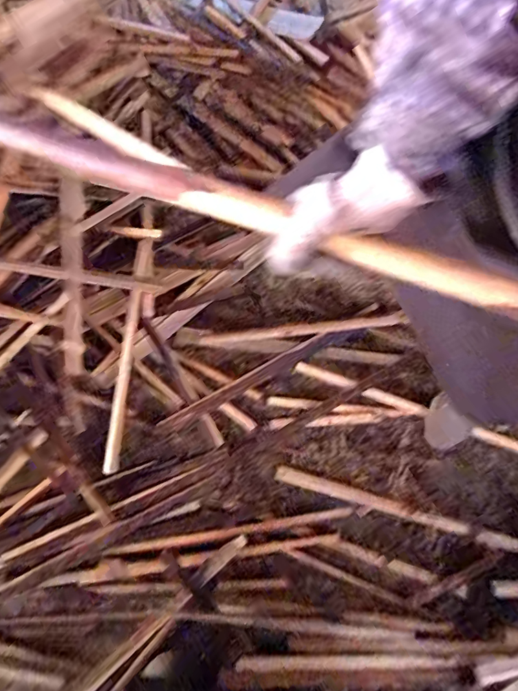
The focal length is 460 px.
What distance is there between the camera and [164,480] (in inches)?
38.37

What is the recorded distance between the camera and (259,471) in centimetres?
96.7

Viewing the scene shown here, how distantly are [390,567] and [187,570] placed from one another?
0.396 metres

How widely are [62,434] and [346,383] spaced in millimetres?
609

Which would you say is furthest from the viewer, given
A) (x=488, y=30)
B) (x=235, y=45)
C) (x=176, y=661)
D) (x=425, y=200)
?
(x=235, y=45)

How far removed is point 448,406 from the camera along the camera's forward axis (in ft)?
3.195

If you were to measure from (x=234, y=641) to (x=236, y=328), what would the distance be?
23.08 inches

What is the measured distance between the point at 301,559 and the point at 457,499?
32.7 cm

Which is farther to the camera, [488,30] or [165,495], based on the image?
[165,495]

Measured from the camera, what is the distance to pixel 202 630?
900 mm

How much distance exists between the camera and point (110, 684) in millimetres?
940

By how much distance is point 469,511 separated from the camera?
93.4 centimetres

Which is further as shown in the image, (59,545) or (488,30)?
(59,545)

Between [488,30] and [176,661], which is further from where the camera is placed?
[176,661]

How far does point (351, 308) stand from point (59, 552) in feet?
2.535

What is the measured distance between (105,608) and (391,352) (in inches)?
30.20

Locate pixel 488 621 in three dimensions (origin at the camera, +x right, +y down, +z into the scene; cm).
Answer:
(40.6, 48.0, 87.3)

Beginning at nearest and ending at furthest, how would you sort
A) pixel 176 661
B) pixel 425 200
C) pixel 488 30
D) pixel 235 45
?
pixel 488 30
pixel 425 200
pixel 176 661
pixel 235 45

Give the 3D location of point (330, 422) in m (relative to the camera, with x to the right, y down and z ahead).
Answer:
(0.148, 0.153, 0.978)

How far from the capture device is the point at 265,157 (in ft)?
3.454

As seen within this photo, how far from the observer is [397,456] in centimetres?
96.4

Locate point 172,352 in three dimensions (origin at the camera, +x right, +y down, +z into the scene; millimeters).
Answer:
(-188, 9, 1001)

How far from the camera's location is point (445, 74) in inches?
11.52
